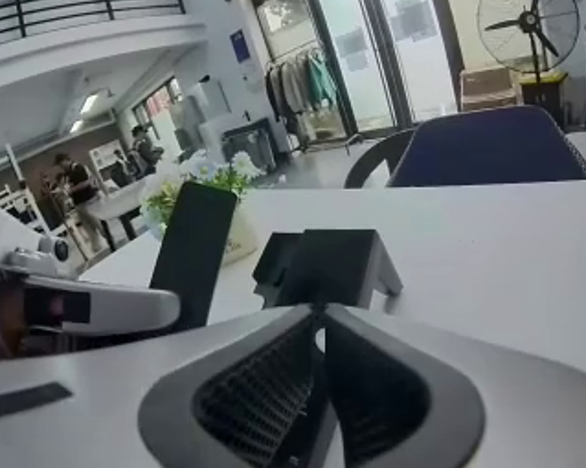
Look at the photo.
### What's the camera depth reading for the handset at x=190, y=246? In meters, please. Roughly is fine. Leave out the unit.
0.2

### Could you estimate how far the point at x=293, y=166 is from the camera? In meters, please. Roughly is fine. Leave out the unit.
3.8

### What is the depth value of the point at x=417, y=41? In meters, please. Roughly is fine. Leave out the unit.
2.4

